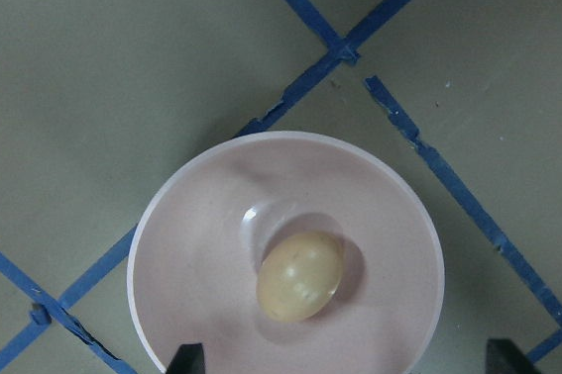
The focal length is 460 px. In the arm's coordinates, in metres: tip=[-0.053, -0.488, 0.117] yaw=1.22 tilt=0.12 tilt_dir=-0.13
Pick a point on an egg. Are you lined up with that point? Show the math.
Egg: pixel (299, 276)
Spot straight below the gripper: (324, 260)
Gap right in the picture ~ -0.014 m
Gap up in the picture ~ -0.007 m
Picture right, in the arm's axes = (cos(yaw), sin(yaw)) = (cos(1.22), sin(1.22)) = (0.344, 0.939)
Picture up, in the arm's axes = (-sin(yaw), cos(yaw)) = (-0.939, 0.344)
Move = gap right * picture right + gap up * picture up = -0.014 * (0.344, 0.939) + (-0.007) * (-0.939, 0.344) = (0.002, -0.016) m
Goal = tip + move = (-0.053, -0.488) + (0.002, -0.016) = (-0.051, -0.504) m
Distance to move = sqrt(0.002**2 + (-0.016)**2) = 0.016 m
Lined up (within 0.02 m)? 0.016 < 0.02, so yes
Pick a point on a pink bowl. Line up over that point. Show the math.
Pink bowl: pixel (258, 188)
Spot straight below the gripper: (324, 260)
Gap right in the picture ~ -0.037 m
Gap up in the picture ~ 0.034 m
Picture right, in the arm's axes = (cos(yaw), sin(yaw)) = (cos(1.22), sin(1.22)) = (0.344, 0.939)
Picture up, in the arm's axes = (-sin(yaw), cos(yaw)) = (-0.939, 0.344)
Move = gap right * picture right + gap up * picture up = -0.037 * (0.344, 0.939) + 0.034 * (-0.939, 0.344) = (-0.045, -0.023) m
Goal = tip + move = (-0.053, -0.488) + (-0.045, -0.023) = (-0.098, -0.511) m
Distance to move = sqrt((-0.045)**2 + (-0.023)**2) = 0.051 m
Lined up before the move (within 0.02 m)? 0.051 >= 0.02, so no
